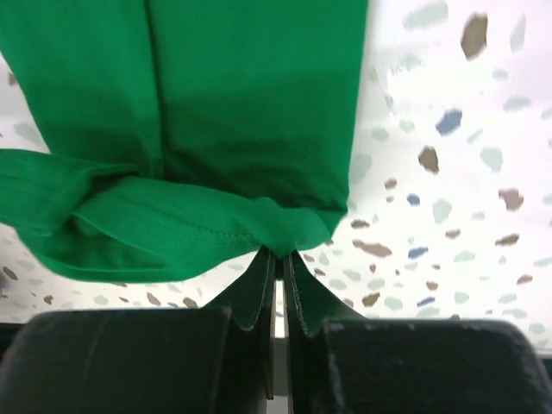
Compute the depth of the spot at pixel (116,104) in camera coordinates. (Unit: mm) 217 mm
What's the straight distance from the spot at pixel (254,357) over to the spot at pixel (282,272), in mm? 80 mm
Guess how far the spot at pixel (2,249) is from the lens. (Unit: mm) 339 mm
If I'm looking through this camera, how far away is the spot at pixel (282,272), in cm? 13.1 cm
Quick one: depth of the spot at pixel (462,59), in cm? 17.9 cm
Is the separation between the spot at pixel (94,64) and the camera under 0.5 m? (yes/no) yes
